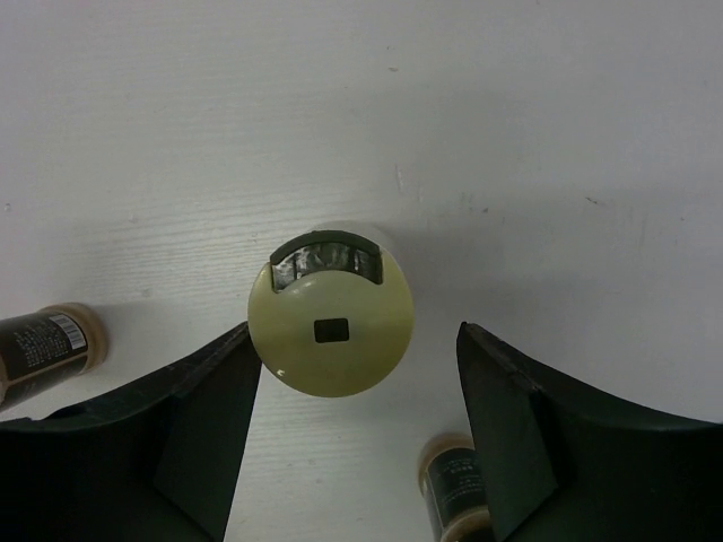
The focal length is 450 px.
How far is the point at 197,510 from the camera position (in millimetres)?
92

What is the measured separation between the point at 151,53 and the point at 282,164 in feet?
0.29

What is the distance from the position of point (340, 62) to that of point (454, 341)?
153 mm

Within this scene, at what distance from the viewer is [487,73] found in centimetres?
22.3

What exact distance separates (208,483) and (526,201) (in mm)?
193

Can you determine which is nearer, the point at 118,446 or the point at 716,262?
the point at 118,446

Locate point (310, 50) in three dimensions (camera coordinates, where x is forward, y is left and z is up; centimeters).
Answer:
(22.4, 2.4, 11.1)

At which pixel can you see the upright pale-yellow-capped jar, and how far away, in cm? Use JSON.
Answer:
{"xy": [330, 328], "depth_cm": 12.3}

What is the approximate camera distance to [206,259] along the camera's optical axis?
0.750 ft

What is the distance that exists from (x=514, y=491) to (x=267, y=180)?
181 mm

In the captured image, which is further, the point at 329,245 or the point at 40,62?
the point at 40,62

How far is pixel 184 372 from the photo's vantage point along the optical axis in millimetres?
98

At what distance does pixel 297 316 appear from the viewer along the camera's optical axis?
123mm

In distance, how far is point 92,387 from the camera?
232mm

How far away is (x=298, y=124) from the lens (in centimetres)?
22.6

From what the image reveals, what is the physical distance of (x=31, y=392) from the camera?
184 millimetres

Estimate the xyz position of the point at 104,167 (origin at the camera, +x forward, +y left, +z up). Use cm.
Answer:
(22.8, 13.0, 5.2)
